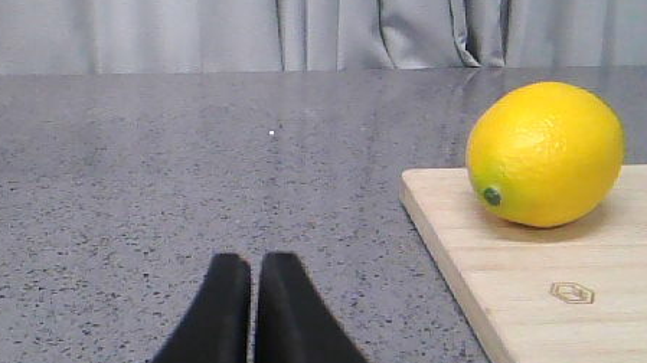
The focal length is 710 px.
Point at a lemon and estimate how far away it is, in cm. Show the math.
Pixel: (543, 153)
Edges: (546, 82), (546, 226)
Apparent span = 226 − 82 = 144 px
Physical span ≈ 7.2 cm
Distance = focal length × physical span / apparent span = 710 × 7.2 / 144 = 35.5 cm
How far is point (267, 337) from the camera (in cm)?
9.7
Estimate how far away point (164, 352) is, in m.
0.083
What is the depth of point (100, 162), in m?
0.502
